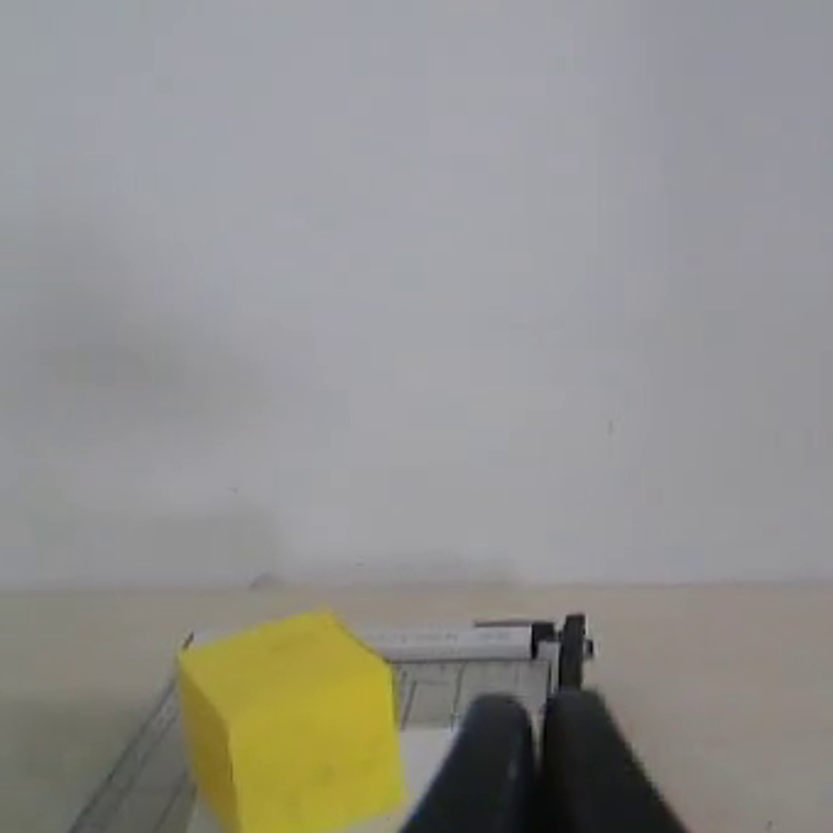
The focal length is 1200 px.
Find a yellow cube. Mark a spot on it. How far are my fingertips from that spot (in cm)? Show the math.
Where the fingertips would meet: pixel (536, 776), depth ≈ 12.0 cm
Yellow cube: pixel (287, 701), depth ≈ 41.6 cm
Forward = object depth - fingertip depth = 41.6 - 12.0 = 29.6 cm
Right of the fingertips ≈ -8.7 cm
Down from the fingertips ≈ 5.3 cm
Straight-line distance = √(forward² + right² + down²) = √(29.6² + (-8.7)² + 5.3²) = 31.3 cm
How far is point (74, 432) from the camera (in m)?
0.710
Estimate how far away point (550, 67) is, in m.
0.606
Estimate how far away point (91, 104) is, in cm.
63.3
